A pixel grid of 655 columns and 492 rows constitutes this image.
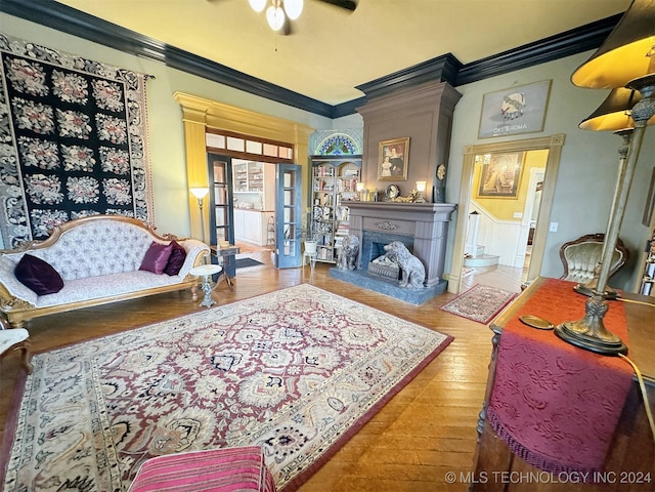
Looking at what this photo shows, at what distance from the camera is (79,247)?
3.13 meters

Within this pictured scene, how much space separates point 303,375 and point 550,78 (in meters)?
4.26

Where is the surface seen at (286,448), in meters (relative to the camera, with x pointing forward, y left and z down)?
(1.50, 0.24, 1.17)

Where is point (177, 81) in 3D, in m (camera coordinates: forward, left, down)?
(3.71, 2.14, -2.34)

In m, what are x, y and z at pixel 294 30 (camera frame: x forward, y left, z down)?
(2.95, 0.38, -2.44)

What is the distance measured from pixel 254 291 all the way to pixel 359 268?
1849 millimetres

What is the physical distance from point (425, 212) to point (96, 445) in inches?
152

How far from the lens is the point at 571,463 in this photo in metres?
0.87

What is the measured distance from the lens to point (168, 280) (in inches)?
131

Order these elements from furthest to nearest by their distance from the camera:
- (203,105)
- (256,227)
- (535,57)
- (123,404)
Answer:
(256,227)
(203,105)
(535,57)
(123,404)

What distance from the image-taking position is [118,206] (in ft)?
11.3

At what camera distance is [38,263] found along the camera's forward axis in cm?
267

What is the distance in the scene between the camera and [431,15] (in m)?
2.68

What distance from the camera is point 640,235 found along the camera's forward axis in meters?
2.56

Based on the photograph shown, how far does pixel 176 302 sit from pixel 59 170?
6.67 ft

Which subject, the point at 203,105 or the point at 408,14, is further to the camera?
the point at 203,105

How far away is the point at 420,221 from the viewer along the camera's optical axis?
3824mm

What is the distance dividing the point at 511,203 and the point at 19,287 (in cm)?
802

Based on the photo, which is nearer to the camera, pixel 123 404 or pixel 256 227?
pixel 123 404

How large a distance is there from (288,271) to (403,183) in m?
2.69

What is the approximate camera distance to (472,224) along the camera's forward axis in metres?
5.97

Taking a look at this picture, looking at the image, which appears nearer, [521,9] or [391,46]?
[521,9]

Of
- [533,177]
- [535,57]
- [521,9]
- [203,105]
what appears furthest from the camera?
[533,177]
